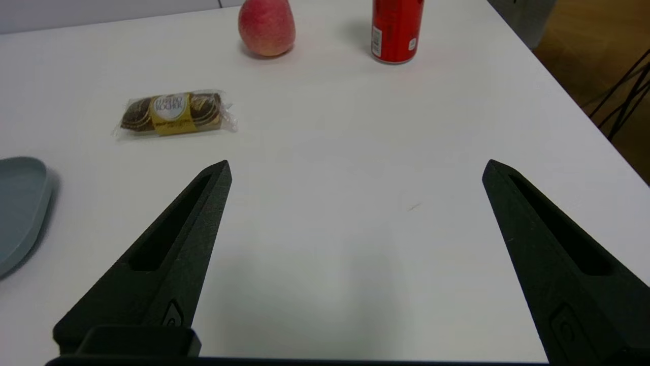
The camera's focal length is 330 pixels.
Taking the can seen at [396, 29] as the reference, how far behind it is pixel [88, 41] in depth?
Just about 114 millimeters.
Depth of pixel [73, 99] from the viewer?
Approximately 405 millimeters.
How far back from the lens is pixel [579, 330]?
That's 69 millimeters.
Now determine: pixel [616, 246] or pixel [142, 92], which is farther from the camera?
The farther one is pixel [142, 92].
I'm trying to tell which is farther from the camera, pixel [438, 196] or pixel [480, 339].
Pixel [438, 196] is the more distant one.
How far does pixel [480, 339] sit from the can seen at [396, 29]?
That's roughly 321 millimeters.
